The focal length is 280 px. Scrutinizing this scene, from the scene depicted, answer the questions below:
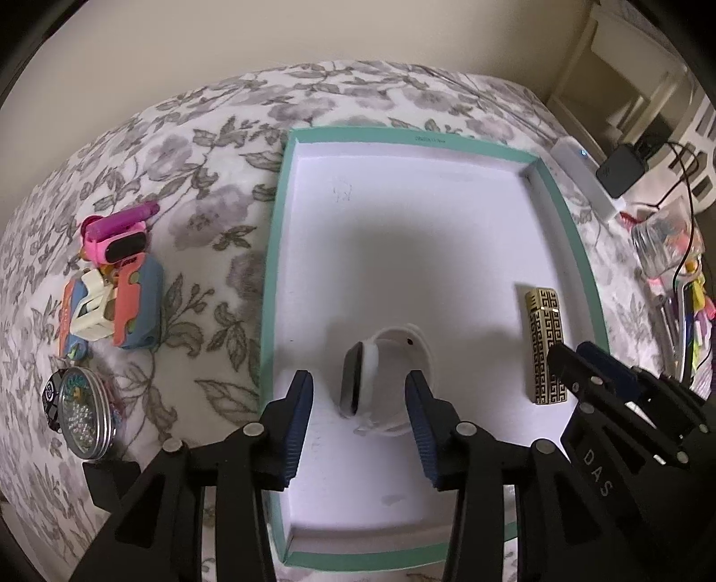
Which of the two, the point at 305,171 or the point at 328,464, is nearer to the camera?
the point at 328,464

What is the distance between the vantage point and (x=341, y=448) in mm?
141

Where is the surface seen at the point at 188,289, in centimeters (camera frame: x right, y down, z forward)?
(-12.0, -1.3, 16.9)

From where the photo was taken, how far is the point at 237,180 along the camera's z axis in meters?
0.200

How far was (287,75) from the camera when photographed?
0.264 meters

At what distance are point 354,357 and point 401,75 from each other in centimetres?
37.3

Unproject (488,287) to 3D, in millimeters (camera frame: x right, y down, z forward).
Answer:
(91, -14, 175)

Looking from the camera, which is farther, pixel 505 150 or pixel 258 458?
pixel 505 150

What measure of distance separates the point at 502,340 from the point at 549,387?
0.047 metres

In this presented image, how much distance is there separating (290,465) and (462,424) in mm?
55

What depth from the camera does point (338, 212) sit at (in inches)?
7.41

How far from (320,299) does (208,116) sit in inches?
10.86

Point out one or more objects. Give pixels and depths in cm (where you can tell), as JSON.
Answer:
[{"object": "floral cloth", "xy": [200, 188], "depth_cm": 19.7}, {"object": "round tin", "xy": [84, 412]}, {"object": "pink watch", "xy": [117, 235]}, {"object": "white watch", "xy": [380, 380]}, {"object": "blue-orange case", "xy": [134, 310], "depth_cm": 14.3}, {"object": "tray", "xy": [577, 251], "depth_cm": 16.7}]

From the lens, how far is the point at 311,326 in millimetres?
163

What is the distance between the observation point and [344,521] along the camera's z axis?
127 millimetres

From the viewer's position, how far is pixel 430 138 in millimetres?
192

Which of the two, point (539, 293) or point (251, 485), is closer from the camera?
point (251, 485)

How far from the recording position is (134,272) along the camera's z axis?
15.1 centimetres
